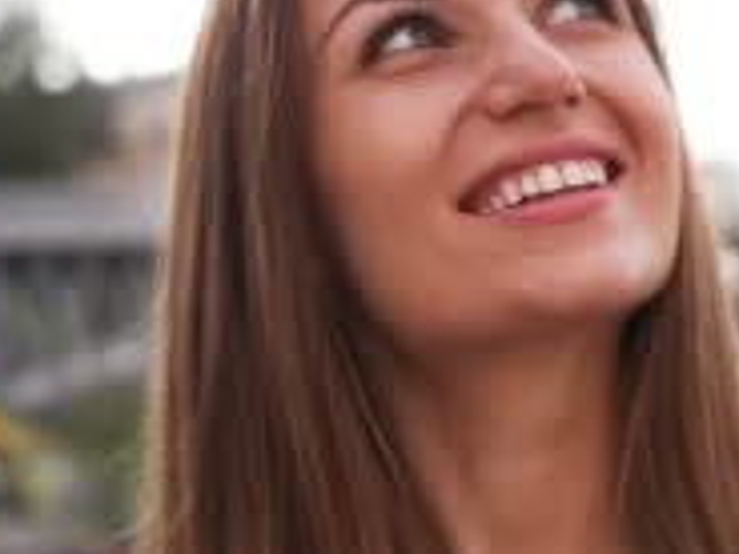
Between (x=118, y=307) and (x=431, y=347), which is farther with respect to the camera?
(x=118, y=307)

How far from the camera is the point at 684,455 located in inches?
84.7

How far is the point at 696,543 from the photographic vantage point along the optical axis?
2.12 metres

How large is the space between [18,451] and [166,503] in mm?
47405

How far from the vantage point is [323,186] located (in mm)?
2199

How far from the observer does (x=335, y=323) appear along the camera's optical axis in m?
2.22

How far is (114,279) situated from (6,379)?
402cm

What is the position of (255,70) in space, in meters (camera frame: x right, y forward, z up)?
(-0.09, 2.16, 0.16)

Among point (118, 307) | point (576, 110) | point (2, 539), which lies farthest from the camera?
point (118, 307)

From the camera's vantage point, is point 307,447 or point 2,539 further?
point 2,539

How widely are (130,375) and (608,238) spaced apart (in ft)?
186

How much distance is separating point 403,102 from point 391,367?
0.80 feet

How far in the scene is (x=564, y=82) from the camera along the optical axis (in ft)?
6.82

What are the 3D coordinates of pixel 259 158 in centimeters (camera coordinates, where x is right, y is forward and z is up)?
(-8, 215, 9)

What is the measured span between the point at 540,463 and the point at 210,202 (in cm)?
33

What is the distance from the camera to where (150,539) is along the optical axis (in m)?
2.31

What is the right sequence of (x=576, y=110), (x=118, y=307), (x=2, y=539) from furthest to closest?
(x=118, y=307) > (x=2, y=539) > (x=576, y=110)

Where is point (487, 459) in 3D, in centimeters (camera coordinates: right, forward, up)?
(9, 224, -14)

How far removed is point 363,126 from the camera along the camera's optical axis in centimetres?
215

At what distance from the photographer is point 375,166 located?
2.14 meters

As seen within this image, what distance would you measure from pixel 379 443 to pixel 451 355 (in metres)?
0.09

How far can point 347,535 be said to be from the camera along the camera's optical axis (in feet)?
7.27
